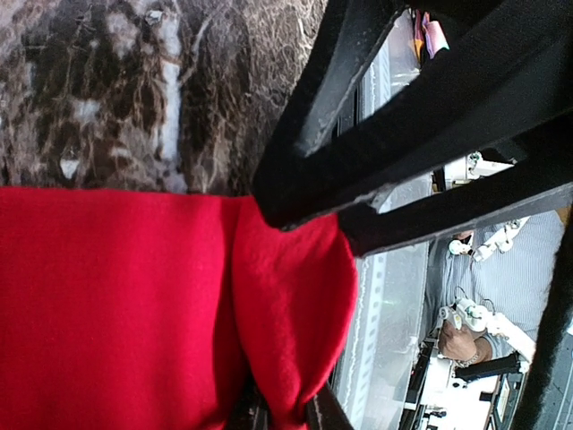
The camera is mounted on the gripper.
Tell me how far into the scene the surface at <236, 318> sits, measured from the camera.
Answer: 7.5cm
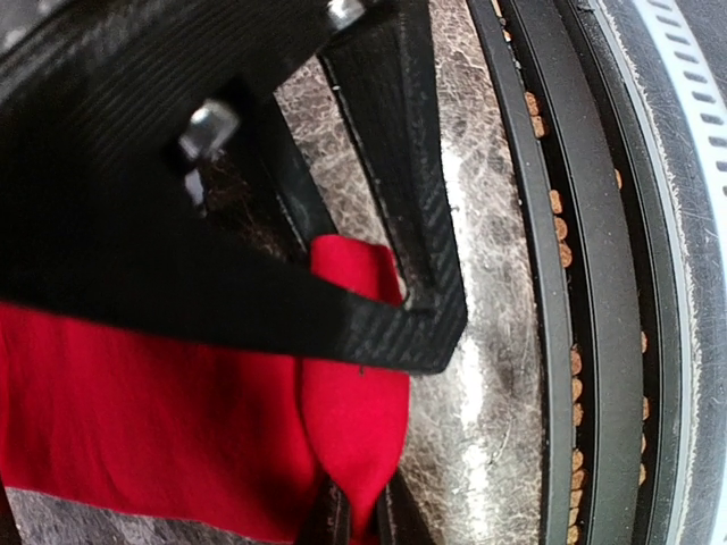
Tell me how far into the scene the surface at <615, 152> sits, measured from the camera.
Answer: 11.3cm
